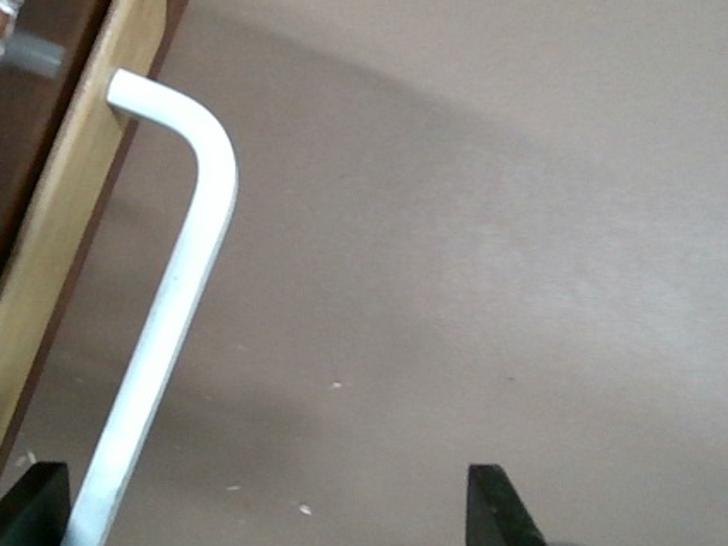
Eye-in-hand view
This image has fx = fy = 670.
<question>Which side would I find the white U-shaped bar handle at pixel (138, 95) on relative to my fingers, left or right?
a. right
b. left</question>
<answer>b</answer>
